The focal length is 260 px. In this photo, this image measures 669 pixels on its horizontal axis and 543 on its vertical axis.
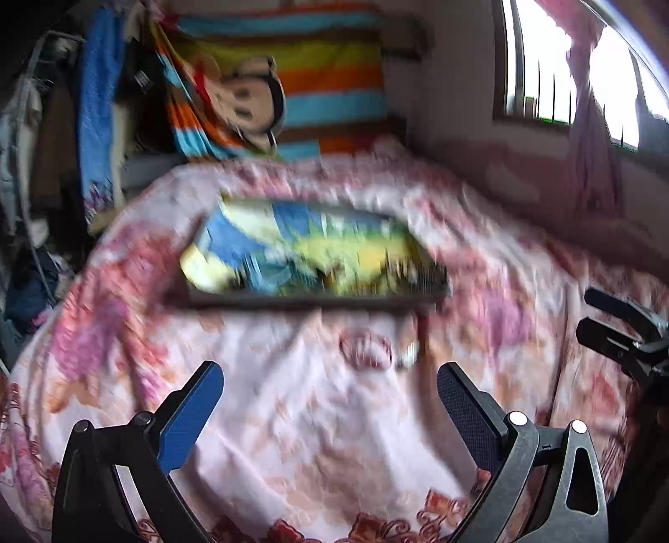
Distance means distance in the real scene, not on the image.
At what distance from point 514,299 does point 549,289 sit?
0.167 m

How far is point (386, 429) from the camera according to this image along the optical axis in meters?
0.176

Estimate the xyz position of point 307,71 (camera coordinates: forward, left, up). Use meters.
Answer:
(1.204, 0.145, 1.420)

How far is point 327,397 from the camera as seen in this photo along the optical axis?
0.718 feet

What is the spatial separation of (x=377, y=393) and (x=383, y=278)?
7.16 inches

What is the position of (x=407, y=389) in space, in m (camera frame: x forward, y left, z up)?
(0.234, -0.077, -0.098)

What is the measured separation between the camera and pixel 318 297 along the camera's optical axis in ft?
0.954

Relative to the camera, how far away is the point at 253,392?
205 mm

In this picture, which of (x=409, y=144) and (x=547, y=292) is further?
(x=409, y=144)

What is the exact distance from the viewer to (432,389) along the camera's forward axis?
21.9 cm

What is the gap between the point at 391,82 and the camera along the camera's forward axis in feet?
4.734

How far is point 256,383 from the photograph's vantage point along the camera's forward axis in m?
0.213

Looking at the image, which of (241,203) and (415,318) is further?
(241,203)

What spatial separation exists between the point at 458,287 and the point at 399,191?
75.3 centimetres

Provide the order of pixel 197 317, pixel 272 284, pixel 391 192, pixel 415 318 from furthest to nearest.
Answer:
pixel 391 192, pixel 415 318, pixel 272 284, pixel 197 317

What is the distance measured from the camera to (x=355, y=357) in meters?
0.269

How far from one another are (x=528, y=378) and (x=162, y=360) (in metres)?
0.400

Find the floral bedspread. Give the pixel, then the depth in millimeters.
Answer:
[292, 417], 196 millimeters
